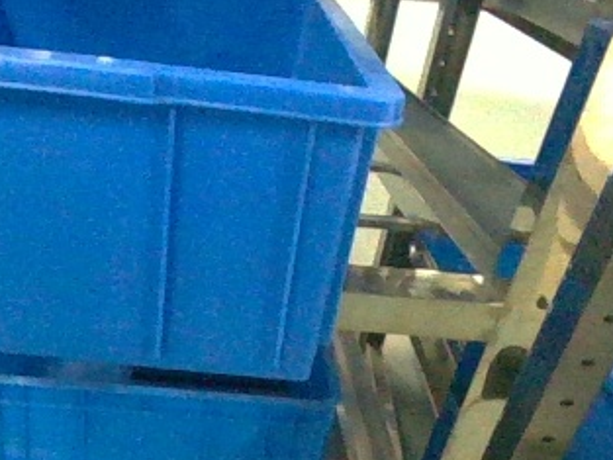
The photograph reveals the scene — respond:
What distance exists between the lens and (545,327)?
2.364ft

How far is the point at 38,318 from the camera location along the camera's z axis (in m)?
0.418

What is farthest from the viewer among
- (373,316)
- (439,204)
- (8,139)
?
(439,204)

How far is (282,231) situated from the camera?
40.9 cm

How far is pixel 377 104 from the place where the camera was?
37.5 centimetres

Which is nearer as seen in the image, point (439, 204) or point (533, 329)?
point (533, 329)

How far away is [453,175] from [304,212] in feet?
1.470

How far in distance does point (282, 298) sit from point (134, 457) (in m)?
0.511

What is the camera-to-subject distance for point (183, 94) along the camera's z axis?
363 millimetres

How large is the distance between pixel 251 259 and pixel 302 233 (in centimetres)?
3.0

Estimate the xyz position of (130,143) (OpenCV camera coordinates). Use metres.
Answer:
(-0.084, -0.040, 0.376)

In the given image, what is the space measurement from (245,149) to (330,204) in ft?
0.176

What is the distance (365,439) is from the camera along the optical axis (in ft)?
3.499

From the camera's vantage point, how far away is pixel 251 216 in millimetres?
402

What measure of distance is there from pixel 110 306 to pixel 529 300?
0.343m

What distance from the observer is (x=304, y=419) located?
2.786 feet

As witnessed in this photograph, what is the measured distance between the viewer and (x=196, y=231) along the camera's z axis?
1.322 ft

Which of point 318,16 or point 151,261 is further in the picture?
point 318,16

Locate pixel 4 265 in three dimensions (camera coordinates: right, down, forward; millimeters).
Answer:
(-158, 18, 403)

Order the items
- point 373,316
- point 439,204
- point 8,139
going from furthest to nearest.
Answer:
point 439,204 > point 373,316 > point 8,139

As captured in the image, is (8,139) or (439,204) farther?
(439,204)

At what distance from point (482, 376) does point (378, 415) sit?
0.455 meters

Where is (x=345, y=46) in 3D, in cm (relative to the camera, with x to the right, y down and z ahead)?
(2.3, -11.0, 49.6)
